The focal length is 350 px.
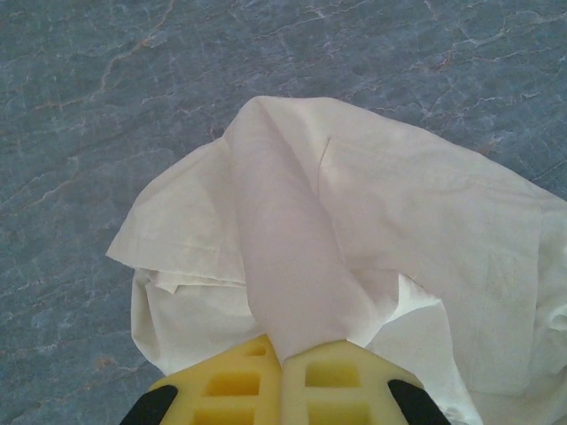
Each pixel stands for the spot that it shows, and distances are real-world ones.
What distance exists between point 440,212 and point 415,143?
5.7cm

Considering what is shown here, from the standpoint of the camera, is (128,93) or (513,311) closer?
(513,311)

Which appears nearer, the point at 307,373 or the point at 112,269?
the point at 307,373

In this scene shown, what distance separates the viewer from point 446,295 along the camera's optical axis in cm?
25.0

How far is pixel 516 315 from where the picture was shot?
0.799ft

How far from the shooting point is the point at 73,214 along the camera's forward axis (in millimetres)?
338

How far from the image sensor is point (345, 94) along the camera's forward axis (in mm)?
321

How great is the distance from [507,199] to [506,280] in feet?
0.199

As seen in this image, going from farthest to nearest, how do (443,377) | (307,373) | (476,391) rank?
(476,391) → (443,377) → (307,373)

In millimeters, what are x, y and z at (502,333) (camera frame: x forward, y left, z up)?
(243, -157, -84)

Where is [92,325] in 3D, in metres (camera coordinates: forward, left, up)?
(0.316, 0.171, -0.102)

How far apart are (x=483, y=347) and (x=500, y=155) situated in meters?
0.158

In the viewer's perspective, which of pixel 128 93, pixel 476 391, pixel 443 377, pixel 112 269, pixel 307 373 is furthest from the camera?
pixel 128 93

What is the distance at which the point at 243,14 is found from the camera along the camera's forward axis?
1.152 ft

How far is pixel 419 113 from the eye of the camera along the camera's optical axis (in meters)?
0.309

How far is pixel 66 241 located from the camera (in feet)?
1.095

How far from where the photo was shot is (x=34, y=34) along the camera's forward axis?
0.382 meters

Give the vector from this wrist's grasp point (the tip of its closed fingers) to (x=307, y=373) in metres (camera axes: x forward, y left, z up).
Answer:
(-0.025, -0.004, 0.003)

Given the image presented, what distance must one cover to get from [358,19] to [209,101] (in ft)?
0.538

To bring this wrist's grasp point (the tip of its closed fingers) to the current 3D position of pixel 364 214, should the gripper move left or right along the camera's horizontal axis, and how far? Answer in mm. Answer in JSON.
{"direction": "right", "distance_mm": 63}

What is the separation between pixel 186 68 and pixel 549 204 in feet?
1.112

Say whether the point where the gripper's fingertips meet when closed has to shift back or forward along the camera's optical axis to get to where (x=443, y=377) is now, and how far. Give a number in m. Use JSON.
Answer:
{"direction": "forward", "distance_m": 0.117}

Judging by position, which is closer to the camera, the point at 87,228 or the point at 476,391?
the point at 476,391

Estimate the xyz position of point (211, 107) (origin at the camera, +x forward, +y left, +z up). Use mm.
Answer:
(337, 66, 103)

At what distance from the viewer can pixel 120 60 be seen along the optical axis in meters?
0.361

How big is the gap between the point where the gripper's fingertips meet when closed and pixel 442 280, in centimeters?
19.8

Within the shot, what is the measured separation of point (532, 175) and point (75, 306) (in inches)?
16.45
